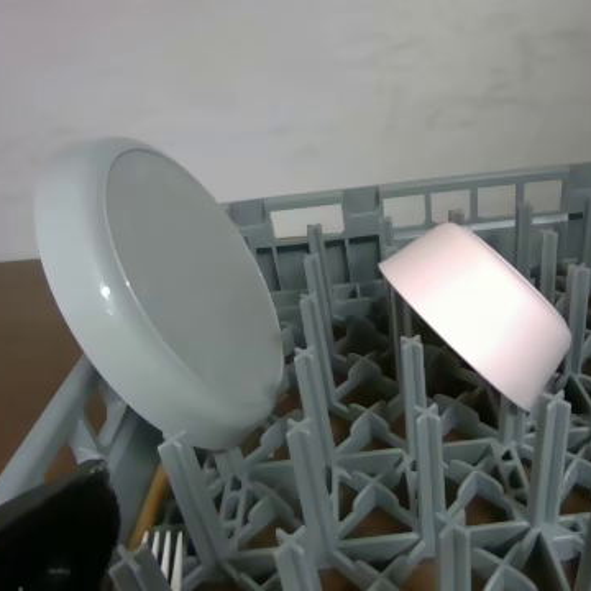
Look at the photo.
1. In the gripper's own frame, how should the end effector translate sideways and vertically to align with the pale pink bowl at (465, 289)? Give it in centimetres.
Right 4.7 centimetres / down 3.7 centimetres
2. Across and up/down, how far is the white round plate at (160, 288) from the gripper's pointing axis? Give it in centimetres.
Left 9.8 centimetres / down 2.8 centimetres
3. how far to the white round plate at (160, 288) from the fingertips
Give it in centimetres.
18.4 centimetres
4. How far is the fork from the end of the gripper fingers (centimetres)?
19.3 centimetres
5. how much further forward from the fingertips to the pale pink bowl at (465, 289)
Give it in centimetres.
17.1 centimetres
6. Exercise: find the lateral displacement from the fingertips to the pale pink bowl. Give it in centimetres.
Right 4.7 centimetres
